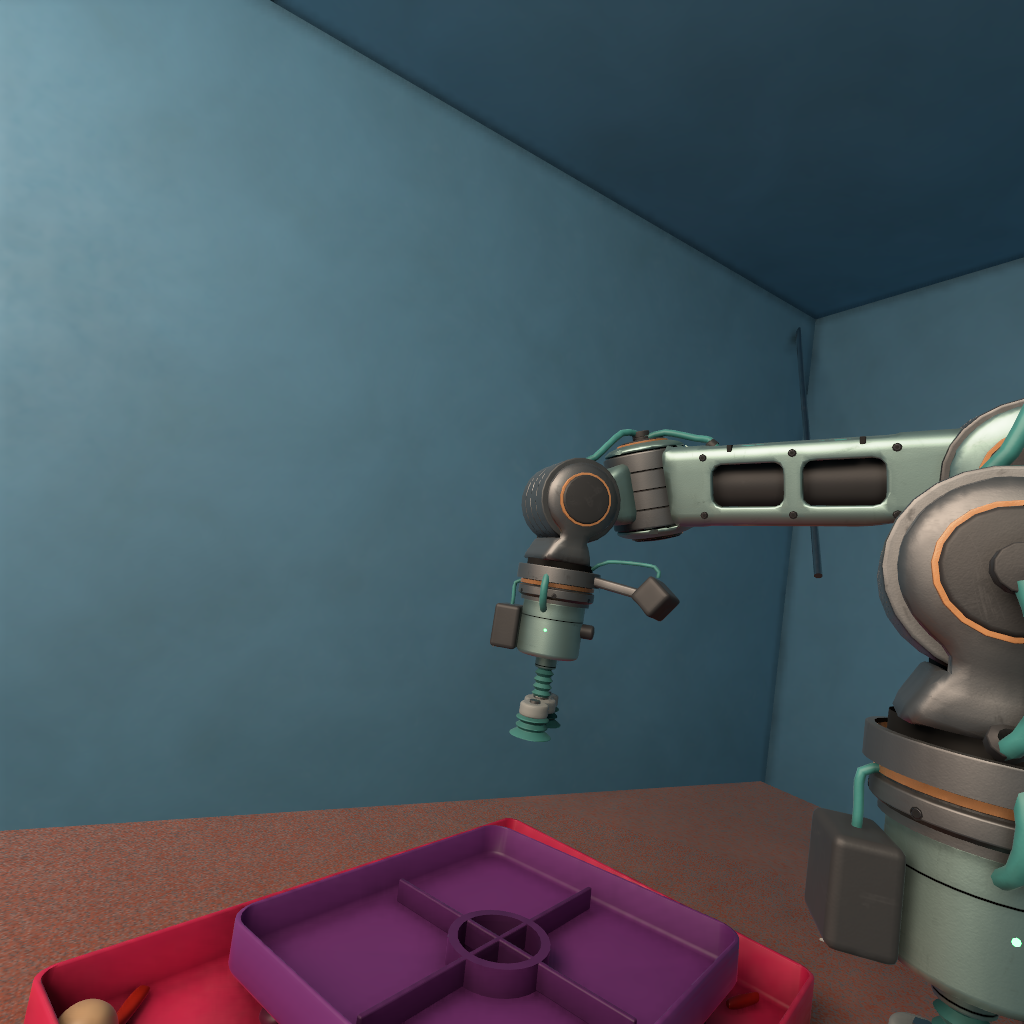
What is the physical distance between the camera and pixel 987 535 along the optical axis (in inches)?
7.19

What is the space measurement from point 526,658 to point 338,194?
127.7 cm

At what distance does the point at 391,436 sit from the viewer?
1.484 m

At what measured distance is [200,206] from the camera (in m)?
1.271

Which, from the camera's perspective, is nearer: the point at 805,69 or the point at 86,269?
the point at 86,269

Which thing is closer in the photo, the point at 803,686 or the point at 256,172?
the point at 256,172

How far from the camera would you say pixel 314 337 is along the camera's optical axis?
1.390 metres

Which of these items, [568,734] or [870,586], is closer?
[568,734]

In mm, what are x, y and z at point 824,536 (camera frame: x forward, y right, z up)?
(2188, 1142, -90)

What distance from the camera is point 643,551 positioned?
190.9 cm

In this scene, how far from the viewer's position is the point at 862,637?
2.008 m

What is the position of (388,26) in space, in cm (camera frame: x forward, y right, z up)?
(136.5, -28.2, 110.8)

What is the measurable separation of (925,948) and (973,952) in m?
0.013

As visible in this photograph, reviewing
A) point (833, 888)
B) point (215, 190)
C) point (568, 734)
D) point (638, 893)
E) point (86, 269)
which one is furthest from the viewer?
point (568, 734)

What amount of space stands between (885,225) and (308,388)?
5.635 feet

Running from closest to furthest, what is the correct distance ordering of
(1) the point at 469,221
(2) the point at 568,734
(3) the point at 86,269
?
(3) the point at 86,269 < (1) the point at 469,221 < (2) the point at 568,734

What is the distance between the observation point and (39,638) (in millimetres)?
1128

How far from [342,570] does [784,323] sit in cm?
188.8

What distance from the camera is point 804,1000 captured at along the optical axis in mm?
662

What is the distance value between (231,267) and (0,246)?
39.0 cm

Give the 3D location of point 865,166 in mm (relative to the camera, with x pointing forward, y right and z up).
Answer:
(1557, 920, 899)

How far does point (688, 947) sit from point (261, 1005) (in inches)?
18.51

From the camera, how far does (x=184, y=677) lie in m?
1.250
